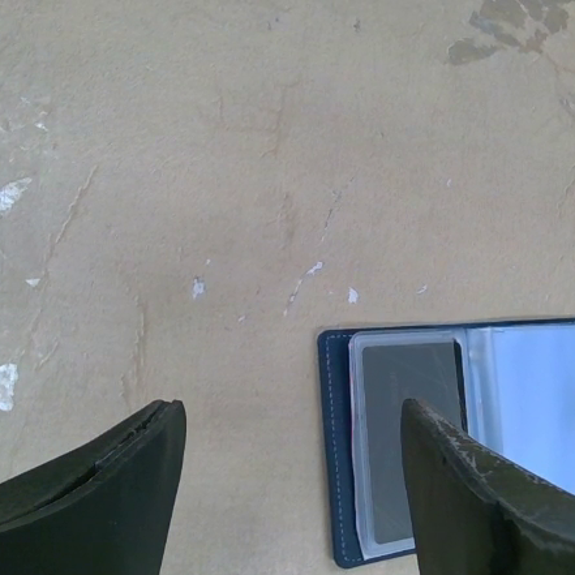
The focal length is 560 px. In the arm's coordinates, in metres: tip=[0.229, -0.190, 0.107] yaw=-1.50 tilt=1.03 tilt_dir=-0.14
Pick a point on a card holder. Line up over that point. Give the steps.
Card holder: pixel (497, 359)
Where the gripper would land: (225, 412)
Gap right in the picture ~ 0.128 m
Gap up in the picture ~ 0.025 m
Picture right, in the arm's axes = (cos(yaw), sin(yaw)) = (cos(-1.50), sin(-1.50)) = (0.071, -0.997)
Picture up, in the arm's axes = (-sin(yaw), cos(yaw)) = (0.997, 0.071)
Move = gap right * picture right + gap up * picture up = 0.128 * (0.071, -0.997) + 0.025 * (0.997, 0.071) = (0.034, -0.126) m
Goal = tip + move = (0.229, -0.190) + (0.034, -0.126) = (0.263, -0.316) m
Length of the move = sqrt(0.034**2 + (-0.126)**2) = 0.131 m
Lined up to begin with (within 0.02 m)? 0.131 >= 0.02, so no
